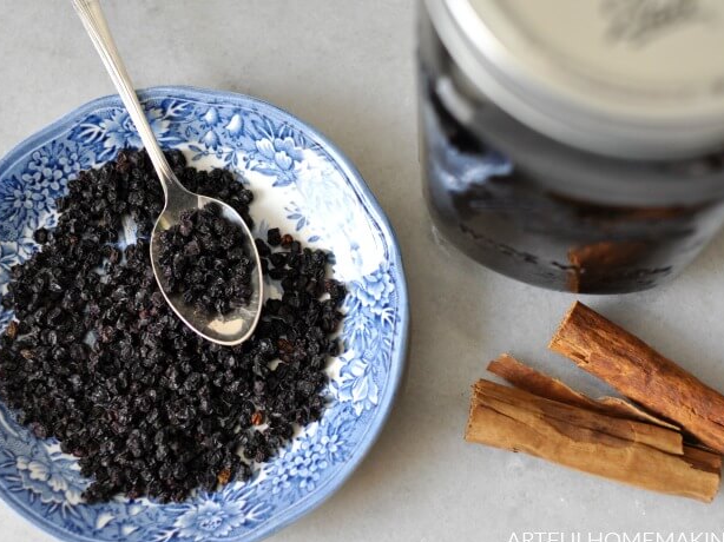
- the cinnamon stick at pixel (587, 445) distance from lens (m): 0.415
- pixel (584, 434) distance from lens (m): 0.416
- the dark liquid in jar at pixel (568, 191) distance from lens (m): 0.334
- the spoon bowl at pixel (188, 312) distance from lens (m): 0.425
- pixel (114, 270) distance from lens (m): 0.435
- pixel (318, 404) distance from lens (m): 0.421
